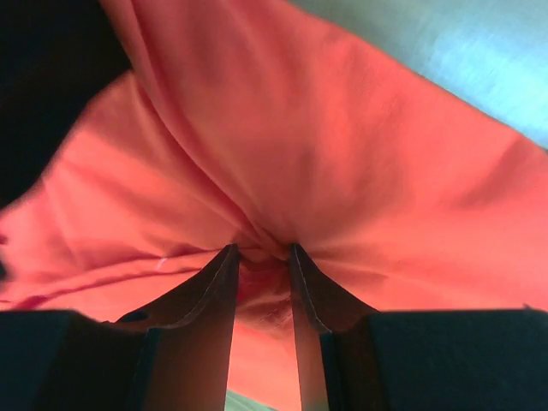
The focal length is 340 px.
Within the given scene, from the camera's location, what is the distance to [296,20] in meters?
0.097

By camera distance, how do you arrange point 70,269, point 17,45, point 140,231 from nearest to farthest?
point 17,45
point 140,231
point 70,269

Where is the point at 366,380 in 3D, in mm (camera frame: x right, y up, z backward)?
(10, -19, -36)

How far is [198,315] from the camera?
0.246 feet

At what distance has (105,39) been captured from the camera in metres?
0.101

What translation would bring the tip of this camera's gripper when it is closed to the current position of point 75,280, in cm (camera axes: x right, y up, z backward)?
(-10.3, -2.0, -3.2)

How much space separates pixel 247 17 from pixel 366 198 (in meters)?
0.069

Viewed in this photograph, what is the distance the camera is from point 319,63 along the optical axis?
101 mm

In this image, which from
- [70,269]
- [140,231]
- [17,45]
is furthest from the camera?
[70,269]

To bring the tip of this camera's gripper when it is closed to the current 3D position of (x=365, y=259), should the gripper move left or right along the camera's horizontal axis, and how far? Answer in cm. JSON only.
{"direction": "right", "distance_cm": 4.1}

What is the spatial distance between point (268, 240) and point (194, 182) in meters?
0.038

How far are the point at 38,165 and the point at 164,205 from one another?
6.7 cm

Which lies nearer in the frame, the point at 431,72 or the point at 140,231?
the point at 431,72

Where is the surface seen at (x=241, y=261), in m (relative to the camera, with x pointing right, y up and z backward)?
(-0.015, -0.024, -0.149)

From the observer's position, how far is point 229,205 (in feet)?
0.444

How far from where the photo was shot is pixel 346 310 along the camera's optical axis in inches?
3.02

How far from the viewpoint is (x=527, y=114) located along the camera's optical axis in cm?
9.4

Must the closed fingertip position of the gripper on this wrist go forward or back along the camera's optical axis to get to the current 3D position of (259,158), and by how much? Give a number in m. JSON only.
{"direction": "back", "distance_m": 0.028}

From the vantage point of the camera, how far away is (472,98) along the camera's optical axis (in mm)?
96

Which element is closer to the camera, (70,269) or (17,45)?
(17,45)

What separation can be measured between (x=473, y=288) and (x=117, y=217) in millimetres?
153

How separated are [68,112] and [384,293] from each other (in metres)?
0.128

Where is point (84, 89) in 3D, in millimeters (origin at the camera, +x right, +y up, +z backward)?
(-57, 35, -99)

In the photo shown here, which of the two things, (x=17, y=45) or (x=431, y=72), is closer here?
(x=17, y=45)

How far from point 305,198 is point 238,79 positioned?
47 millimetres

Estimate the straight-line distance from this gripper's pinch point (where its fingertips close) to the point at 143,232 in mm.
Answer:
56

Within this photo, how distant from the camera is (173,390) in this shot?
0.063 m
